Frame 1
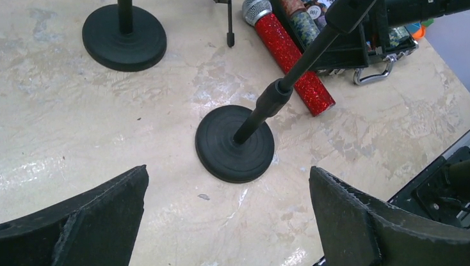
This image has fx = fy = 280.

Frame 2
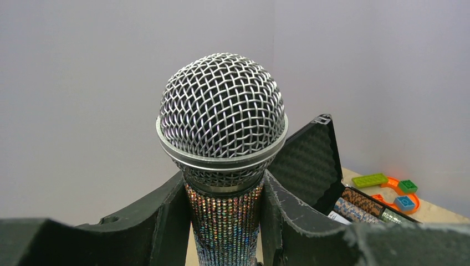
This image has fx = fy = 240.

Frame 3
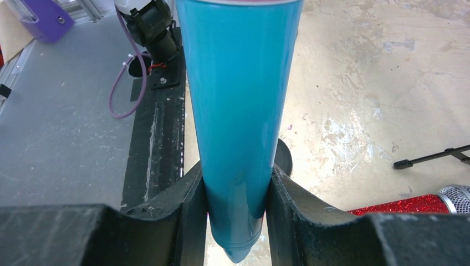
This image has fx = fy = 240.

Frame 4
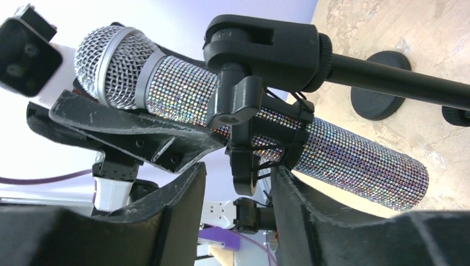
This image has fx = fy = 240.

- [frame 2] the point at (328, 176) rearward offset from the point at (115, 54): 9.1 inches
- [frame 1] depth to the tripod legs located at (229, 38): 17.1 inches
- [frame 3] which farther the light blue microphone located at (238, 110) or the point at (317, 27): The point at (317, 27)
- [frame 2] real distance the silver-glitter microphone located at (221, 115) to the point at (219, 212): 2.0 inches
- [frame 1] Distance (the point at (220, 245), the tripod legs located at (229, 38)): 12.0 inches
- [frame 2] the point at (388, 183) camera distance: 26.6 inches
